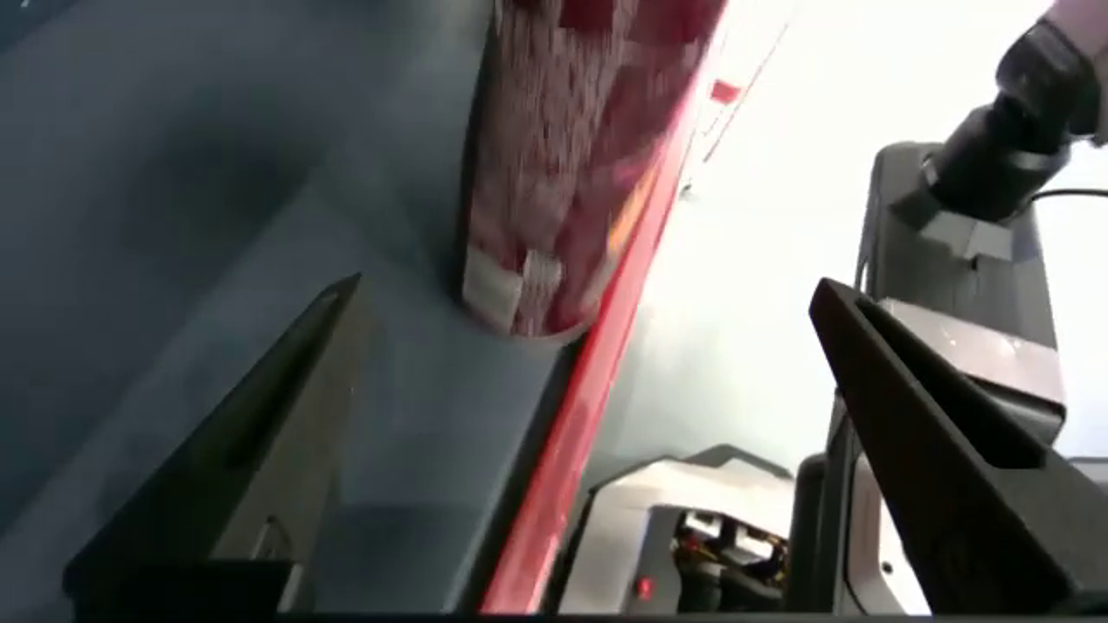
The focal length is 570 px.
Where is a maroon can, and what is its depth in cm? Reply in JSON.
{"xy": [594, 59], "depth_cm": 13.6}
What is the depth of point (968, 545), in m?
0.08
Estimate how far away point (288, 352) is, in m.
0.09
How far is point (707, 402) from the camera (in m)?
1.28
